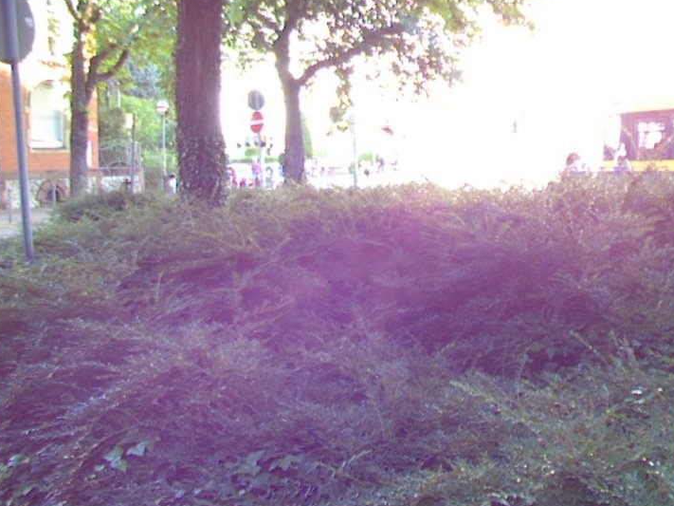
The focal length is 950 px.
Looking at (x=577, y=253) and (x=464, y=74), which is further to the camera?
(x=464, y=74)

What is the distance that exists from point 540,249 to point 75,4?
28.3m

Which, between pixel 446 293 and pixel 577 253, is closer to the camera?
pixel 577 253

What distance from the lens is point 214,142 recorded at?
13896mm

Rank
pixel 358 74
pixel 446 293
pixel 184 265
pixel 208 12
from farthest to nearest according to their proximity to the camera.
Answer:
pixel 358 74 → pixel 208 12 → pixel 446 293 → pixel 184 265

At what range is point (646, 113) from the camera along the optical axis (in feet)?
96.8

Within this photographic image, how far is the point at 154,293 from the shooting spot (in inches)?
218

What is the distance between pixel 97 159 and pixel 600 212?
111 feet

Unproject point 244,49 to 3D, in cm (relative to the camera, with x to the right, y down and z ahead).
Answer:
(-235, -510, 2451)

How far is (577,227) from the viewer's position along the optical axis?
18.0ft

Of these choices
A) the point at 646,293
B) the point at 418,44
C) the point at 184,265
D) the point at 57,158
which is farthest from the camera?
the point at 57,158

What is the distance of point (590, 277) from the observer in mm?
5074

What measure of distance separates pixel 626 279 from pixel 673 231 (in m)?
1.09

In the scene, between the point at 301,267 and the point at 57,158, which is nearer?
the point at 301,267

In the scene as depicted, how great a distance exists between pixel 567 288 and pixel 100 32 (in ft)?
91.7

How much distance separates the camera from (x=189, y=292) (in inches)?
230

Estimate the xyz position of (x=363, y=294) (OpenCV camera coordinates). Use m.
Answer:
(0.18, 0.24, 5.87)

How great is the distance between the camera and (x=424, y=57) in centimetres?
2399

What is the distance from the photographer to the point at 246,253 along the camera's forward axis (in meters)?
5.35

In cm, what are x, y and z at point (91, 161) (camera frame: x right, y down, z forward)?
(-923, -345, 3723)

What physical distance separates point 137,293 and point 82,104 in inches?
1119

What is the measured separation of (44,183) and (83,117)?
4.16 metres

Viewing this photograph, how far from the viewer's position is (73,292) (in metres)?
5.21
